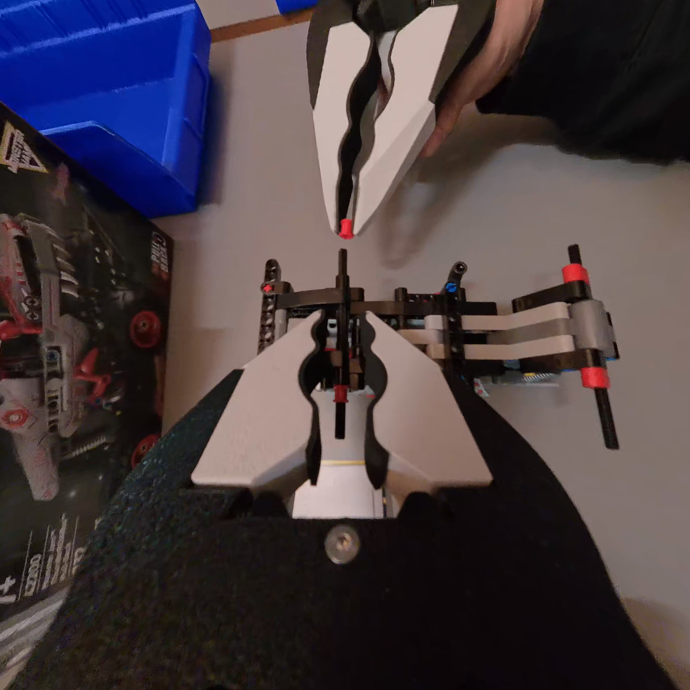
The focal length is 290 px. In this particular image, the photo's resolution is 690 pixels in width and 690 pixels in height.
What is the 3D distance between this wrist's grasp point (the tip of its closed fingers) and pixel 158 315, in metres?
0.19

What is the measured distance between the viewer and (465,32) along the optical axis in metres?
0.12

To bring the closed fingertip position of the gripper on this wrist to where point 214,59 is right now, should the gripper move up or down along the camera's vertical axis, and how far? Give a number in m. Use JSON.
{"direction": "up", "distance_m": 0.320}

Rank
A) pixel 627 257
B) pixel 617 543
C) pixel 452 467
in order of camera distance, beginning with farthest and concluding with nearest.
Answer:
pixel 627 257 > pixel 617 543 > pixel 452 467

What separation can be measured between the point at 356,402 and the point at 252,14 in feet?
1.55

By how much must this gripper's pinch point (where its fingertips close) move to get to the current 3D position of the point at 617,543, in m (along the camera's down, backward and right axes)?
(0.136, -0.026, 0.168)

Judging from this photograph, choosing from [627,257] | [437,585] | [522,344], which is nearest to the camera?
[437,585]

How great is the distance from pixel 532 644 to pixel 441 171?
30.0cm

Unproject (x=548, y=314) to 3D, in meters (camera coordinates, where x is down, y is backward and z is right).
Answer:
(-0.014, -0.138, 0.097)

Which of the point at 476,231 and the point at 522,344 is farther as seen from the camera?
the point at 476,231

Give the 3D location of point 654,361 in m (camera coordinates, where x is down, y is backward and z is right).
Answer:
(0.011, -0.198, 0.212)

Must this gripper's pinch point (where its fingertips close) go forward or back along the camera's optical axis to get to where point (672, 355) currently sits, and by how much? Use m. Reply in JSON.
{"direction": "forward", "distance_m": 0.045}

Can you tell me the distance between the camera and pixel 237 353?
0.814 feet

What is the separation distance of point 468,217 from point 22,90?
53.5 cm

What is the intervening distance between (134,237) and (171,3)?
0.25 m

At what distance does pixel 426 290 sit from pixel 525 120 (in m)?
0.18

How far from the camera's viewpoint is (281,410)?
0.266 feet

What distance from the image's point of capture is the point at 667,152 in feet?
0.71

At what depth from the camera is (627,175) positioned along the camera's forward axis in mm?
231

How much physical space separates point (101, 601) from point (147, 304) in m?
0.24

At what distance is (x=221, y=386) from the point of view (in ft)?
0.29

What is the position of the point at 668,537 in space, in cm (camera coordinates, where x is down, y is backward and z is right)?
(11.6, -17.5, 19.6)

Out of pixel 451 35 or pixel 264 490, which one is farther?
pixel 451 35

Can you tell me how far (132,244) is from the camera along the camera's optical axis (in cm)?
23.3

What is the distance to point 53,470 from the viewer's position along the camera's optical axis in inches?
6.32

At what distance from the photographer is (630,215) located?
224 mm
